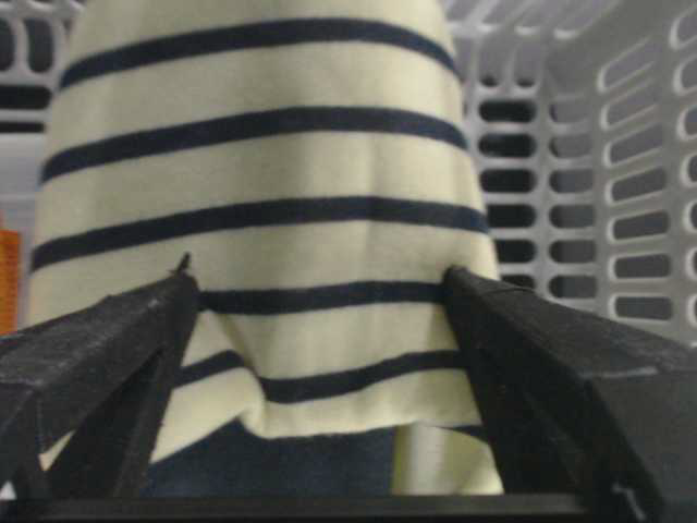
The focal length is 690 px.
What distance is the point near (261,163) from the camera at? Reply in plain English.
The camera sees the point near (261,163) at a depth of 5.7 inches.
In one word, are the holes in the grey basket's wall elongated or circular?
Elongated
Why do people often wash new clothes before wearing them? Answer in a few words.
To remove leftover dye and dirt
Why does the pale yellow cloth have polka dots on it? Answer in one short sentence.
The cloth has dark stripes, not polka dots.
From where the camera sits, does pixel (607,177) lie nearer than pixel (314,46)? (yes/no)
No
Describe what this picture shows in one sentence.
A pale yellow cloth with dark stripes lies between two black gripper fingers, with a light grey plastic basket with slots around it.
